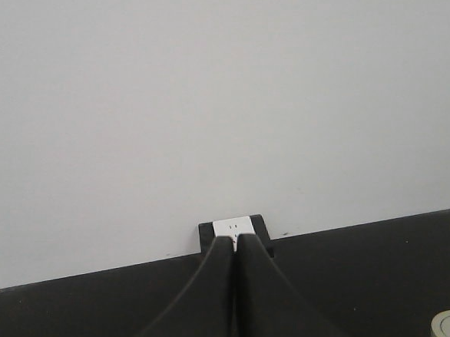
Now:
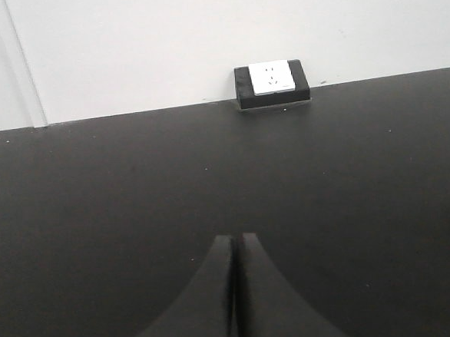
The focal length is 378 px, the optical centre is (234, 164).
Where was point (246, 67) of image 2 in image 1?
[211, 223]
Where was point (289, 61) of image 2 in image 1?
[252, 217]
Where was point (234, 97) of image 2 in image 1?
[199, 251]
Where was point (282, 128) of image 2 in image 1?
hidden
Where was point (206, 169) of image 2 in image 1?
out of view
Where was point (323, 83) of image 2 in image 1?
[285, 234]
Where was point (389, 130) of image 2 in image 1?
[353, 306]
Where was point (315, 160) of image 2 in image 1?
out of view
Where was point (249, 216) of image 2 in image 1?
out of view
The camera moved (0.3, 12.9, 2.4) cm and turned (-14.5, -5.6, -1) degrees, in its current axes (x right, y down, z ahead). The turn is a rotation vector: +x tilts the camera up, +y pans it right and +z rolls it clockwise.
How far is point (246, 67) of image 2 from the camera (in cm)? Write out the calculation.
In image 1: (211, 223)
Lens distortion: small
With the camera's turn undone = (211, 223) rotated by (14.5, 5.6, 1) degrees = (248, 127)
Shift in y = 127 - 67 = 60 px
Pixels from centre = 127 - 164 = -37 px
Depth = (focal length * move down - pixels from centre * move ahead) / shift = (378 * 12.9 - (-37) * 2.4) / 60 = (4876.2 - (-88.8)) / 60 = 4965 / 60 = 82.8 cm
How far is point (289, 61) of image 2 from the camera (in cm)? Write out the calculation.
In image 1: (252, 217)
Lens distortion: small
With the camera's turn undone = (252, 217) rotated by (14.5, 5.6, 1) degrees = (289, 121)
Shift in y = 121 - 61 = 60 px
Pixels from centre = 121 - 164 = -43 px
Depth = (focal length * move down - pixels from centre * move ahead) / shift = (378 * 12.9 - (-43) * 2.4) / 60 = (4876.2 - (-103.2)) / 60 = 4979.4 / 60 = 83.0 cm
